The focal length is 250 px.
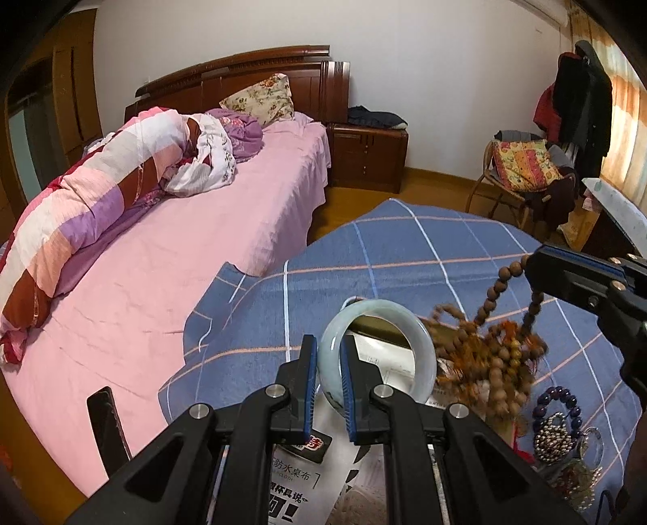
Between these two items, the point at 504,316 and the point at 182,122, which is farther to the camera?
the point at 182,122

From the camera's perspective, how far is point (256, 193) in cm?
71.3

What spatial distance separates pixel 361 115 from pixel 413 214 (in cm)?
153.8

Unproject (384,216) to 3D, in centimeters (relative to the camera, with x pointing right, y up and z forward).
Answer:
(8.2, 8.8, 33.5)

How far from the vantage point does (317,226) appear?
53.08 inches

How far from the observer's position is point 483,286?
25.8cm

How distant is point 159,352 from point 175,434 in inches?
14.75

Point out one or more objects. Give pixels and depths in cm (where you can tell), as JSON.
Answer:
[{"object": "blue checked cloth", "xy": [404, 250], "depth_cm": 28.9}, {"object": "purple bead bracelet", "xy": [559, 404]}, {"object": "printed package", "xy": [299, 480], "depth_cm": 12.3}, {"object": "open box", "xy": [384, 327]}, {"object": "pale green jade bangle", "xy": [378, 309]}, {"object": "pink bed", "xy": [182, 250], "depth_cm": 51.4}]

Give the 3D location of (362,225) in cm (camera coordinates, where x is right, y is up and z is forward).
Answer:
(4.8, 7.1, 32.0)

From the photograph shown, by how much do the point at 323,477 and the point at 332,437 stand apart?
3.1 cm

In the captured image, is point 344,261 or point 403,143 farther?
point 403,143

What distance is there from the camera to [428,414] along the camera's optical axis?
0.069m

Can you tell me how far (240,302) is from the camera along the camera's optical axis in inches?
9.80

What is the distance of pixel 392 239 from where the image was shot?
30.3cm

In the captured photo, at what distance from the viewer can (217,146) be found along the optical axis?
2.545 feet

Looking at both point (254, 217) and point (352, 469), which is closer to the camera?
point (352, 469)

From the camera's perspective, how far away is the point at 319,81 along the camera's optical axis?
1.266 m

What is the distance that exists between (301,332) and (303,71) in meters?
1.765
